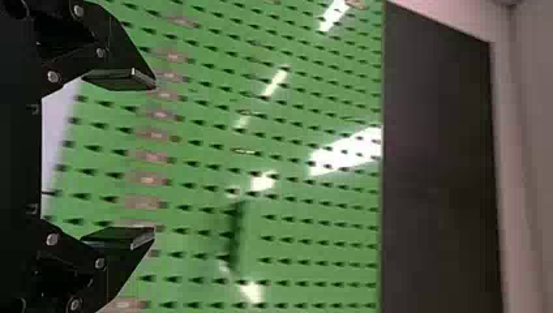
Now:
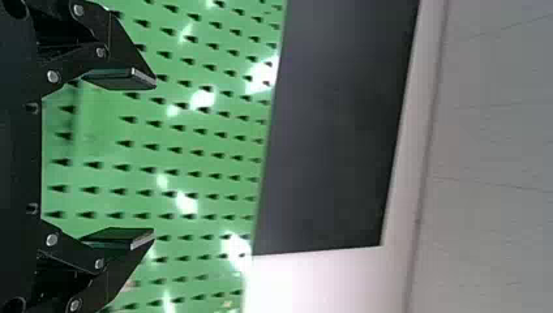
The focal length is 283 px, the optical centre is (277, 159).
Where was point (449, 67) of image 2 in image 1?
[538, 146]
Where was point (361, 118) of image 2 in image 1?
[458, 209]
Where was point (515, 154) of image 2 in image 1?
out of view
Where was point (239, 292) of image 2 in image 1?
out of view
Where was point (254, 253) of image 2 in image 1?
out of view
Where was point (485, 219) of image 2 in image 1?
out of view
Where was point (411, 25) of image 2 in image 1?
[489, 115]
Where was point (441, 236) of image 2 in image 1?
out of view
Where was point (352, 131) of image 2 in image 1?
[452, 223]
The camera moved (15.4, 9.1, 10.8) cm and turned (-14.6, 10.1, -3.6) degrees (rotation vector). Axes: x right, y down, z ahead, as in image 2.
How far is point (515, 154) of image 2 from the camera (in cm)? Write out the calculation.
In image 1: out of view, so can't triangulate
Estimated depth ~ 98.3 cm
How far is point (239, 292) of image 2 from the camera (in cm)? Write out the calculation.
In image 1: out of view, so can't triangulate
Estimated depth ~ 72.8 cm
